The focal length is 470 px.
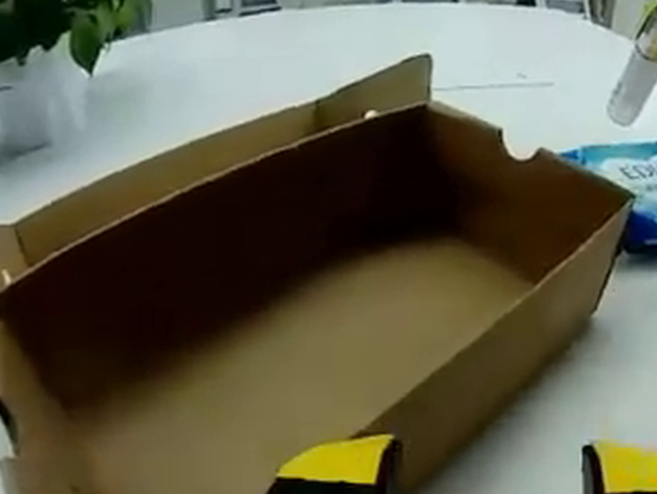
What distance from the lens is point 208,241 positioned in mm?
250

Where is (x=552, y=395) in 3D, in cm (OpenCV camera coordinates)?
(11.2, 8.0, 21.3)

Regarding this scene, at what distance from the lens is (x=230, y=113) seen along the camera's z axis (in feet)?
1.732

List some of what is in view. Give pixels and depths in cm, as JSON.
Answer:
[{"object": "bottle", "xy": [633, 87], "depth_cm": 33.4}]

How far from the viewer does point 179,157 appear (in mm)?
373

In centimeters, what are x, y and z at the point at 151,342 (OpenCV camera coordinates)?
(-10.6, 5.3, 25.2)

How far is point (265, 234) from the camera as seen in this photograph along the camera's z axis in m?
0.270

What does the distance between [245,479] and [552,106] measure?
1.693 feet

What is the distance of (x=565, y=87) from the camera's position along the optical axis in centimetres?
55.6

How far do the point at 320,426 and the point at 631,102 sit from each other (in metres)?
0.381

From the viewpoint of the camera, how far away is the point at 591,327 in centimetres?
24.2

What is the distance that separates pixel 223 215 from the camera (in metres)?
0.248

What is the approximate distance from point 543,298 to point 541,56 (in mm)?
673

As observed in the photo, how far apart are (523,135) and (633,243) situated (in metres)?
0.203

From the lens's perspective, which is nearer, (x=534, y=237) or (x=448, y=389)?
(x=448, y=389)

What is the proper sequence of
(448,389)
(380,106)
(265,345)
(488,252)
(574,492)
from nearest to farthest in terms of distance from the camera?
(448,389) < (574,492) < (265,345) < (488,252) < (380,106)

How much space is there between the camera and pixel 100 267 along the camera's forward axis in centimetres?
21.7

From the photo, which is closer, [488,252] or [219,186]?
[219,186]
